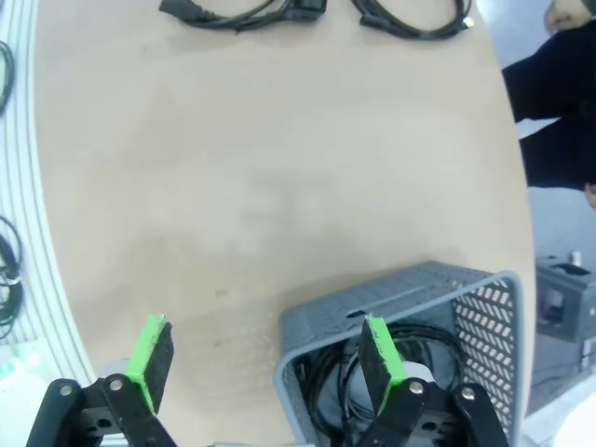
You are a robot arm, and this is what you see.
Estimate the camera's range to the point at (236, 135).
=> 0.334 m, roughly.
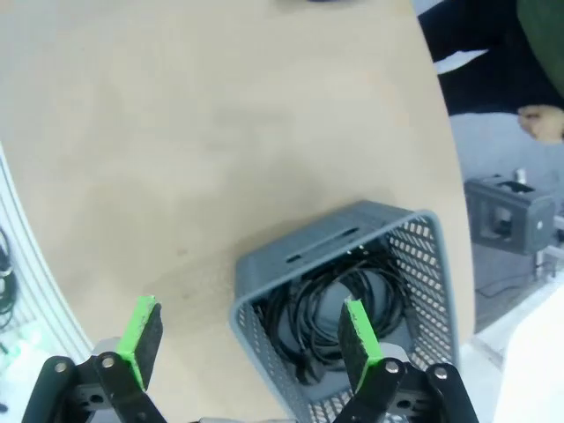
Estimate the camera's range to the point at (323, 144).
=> 0.378 m, roughly.
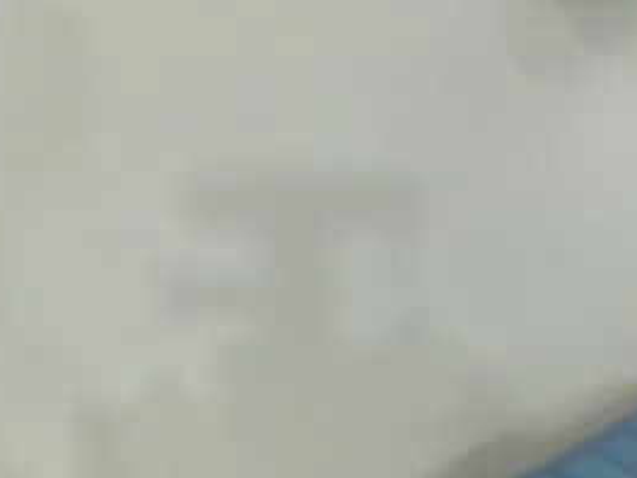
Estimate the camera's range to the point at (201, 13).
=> 0.319 m, roughly.
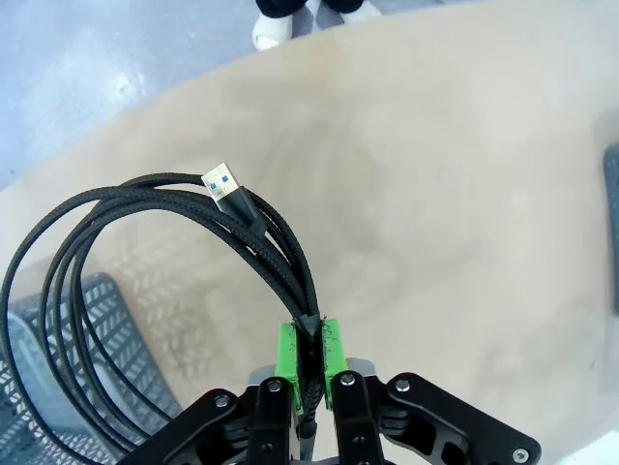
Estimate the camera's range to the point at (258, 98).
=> 0.259 m, roughly.
